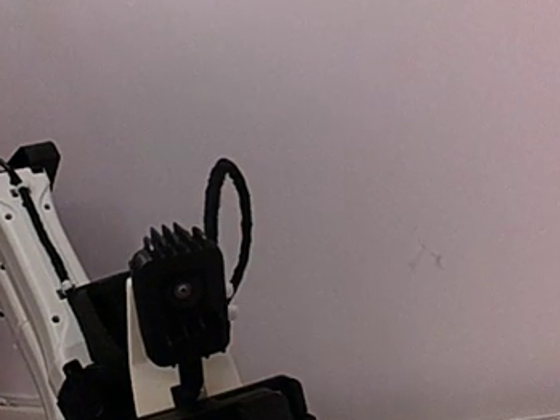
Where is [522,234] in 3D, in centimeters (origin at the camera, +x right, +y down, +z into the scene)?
(28.8, 2.8, 60.7)

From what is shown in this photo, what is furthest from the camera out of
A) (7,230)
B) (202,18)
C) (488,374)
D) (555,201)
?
(488,374)

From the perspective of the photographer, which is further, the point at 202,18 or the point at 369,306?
the point at 369,306

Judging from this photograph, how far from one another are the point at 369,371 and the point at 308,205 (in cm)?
22.4

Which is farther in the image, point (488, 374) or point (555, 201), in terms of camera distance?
point (488, 374)

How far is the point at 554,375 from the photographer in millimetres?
661

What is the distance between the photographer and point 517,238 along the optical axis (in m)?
0.607

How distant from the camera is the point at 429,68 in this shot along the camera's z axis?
555 mm

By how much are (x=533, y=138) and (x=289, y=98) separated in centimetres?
28.1

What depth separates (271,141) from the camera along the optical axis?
574 mm

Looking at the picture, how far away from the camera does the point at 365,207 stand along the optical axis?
1.953 ft

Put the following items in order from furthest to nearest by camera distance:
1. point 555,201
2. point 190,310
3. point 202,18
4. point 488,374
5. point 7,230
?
1. point 488,374
2. point 555,201
3. point 202,18
4. point 7,230
5. point 190,310

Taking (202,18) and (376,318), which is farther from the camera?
(376,318)

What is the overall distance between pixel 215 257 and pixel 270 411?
6.7 cm

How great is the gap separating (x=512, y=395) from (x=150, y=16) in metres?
0.649

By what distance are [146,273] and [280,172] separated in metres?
0.393

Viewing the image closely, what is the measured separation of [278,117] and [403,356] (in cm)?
32.5

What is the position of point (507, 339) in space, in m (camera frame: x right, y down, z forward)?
(0.290, 0.164, 0.642)

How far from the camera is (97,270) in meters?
0.605

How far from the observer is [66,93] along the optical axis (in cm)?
55.0

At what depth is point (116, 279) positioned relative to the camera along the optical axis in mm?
282

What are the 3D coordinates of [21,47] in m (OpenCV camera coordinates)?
(-0.281, -0.177, 0.533)

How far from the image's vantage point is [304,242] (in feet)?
1.982
